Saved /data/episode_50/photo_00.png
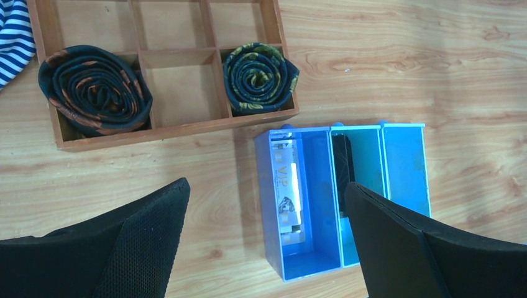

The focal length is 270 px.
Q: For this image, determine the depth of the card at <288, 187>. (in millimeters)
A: 364 mm
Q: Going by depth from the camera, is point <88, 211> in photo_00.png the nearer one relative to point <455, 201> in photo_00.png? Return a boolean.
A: true
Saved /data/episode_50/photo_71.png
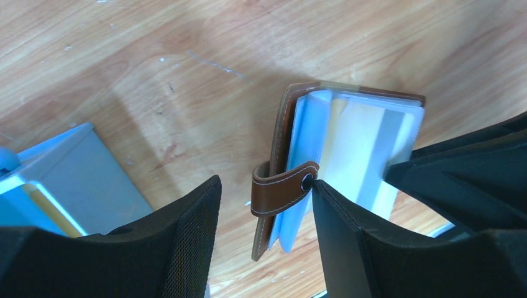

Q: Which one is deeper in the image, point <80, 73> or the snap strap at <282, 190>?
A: point <80, 73>
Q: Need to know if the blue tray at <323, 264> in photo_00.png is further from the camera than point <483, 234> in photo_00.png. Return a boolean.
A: false
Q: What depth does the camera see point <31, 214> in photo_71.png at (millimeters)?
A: 174 mm
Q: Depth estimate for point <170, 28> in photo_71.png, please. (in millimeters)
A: 156 mm
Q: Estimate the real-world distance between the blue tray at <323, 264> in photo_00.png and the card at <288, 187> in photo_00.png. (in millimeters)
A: 105 mm
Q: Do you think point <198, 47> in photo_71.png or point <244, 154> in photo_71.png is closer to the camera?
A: point <198, 47> in photo_71.png
